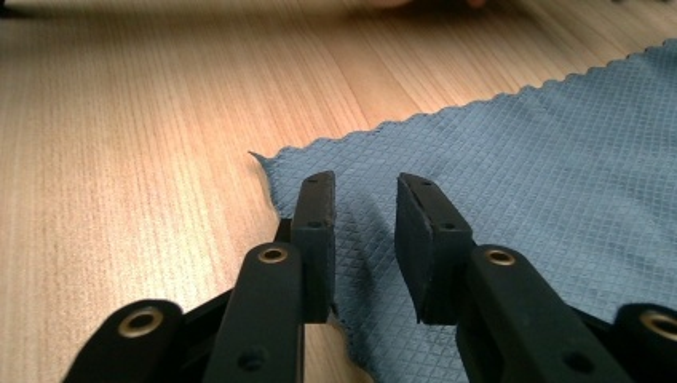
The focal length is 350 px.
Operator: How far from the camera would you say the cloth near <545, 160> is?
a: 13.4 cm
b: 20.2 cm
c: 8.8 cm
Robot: a
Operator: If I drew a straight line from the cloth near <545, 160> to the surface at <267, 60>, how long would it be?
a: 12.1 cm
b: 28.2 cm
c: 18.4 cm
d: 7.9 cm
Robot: a
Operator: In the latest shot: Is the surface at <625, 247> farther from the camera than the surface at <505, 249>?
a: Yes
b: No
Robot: a
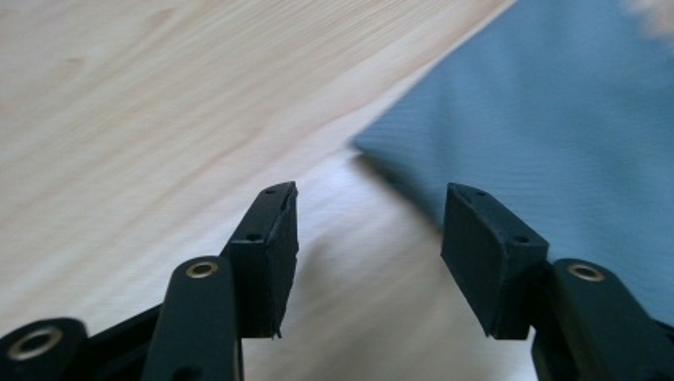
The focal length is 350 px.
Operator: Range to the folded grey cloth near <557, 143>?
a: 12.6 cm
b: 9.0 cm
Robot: a
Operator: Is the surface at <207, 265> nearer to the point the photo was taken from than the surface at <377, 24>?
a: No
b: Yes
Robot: b
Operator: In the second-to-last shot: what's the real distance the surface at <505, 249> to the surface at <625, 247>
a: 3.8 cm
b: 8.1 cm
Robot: b
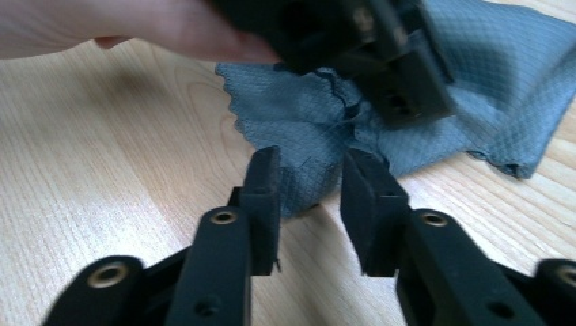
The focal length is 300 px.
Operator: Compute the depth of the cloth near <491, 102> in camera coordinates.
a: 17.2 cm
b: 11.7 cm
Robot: b
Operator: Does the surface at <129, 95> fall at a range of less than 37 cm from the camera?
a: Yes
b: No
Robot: a
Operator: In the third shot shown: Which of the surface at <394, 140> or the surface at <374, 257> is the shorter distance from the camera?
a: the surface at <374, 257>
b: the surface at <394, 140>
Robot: a
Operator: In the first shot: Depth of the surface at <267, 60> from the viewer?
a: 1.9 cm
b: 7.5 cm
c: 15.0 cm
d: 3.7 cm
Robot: c
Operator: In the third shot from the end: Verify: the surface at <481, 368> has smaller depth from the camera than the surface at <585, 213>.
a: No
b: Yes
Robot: b
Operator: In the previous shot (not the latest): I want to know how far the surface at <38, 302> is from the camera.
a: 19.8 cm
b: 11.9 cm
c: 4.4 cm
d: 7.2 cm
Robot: b
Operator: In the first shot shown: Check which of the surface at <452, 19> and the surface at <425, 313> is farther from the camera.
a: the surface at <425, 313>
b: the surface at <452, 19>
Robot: b
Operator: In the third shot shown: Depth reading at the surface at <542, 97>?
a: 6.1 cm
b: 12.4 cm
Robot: b
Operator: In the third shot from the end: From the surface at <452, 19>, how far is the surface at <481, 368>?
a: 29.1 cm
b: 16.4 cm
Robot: b
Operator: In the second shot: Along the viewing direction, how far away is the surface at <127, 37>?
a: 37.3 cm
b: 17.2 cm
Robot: b
